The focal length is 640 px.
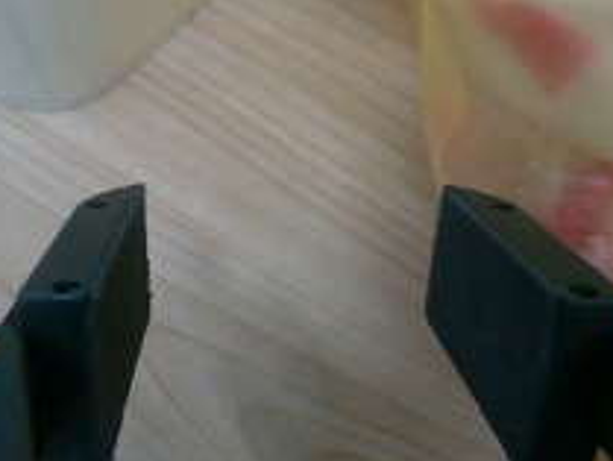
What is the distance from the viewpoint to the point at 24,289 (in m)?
0.069

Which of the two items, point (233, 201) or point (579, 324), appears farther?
point (233, 201)

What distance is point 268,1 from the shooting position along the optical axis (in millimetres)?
177

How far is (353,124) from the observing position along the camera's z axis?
6.30 inches

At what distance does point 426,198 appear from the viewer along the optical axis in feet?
0.499

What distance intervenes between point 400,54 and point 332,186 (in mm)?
45

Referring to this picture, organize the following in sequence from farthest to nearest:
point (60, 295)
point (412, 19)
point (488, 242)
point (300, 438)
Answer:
point (412, 19) → point (300, 438) → point (488, 242) → point (60, 295)

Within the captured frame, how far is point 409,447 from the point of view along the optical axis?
0.128 m

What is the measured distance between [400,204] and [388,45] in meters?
0.048

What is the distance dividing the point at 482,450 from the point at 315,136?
78 mm

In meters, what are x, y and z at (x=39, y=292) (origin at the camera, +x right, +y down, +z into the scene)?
(-0.030, 0.007, 0.068)

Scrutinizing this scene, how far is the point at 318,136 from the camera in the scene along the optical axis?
6.21 inches

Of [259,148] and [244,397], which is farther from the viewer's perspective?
[259,148]

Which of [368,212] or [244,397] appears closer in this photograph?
[244,397]

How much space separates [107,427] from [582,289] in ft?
0.188

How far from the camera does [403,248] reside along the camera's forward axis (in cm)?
14.6

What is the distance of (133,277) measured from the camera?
3.48 inches

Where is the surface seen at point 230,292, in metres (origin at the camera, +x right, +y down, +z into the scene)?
(-0.017, 0.013, 0.139)

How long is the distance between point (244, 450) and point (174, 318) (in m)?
0.031

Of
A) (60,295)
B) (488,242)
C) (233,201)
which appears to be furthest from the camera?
(233,201)

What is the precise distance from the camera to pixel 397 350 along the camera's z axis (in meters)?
0.136

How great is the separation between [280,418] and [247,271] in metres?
0.032

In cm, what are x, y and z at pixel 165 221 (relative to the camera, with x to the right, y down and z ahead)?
(-3.3, -0.2, 14.5)
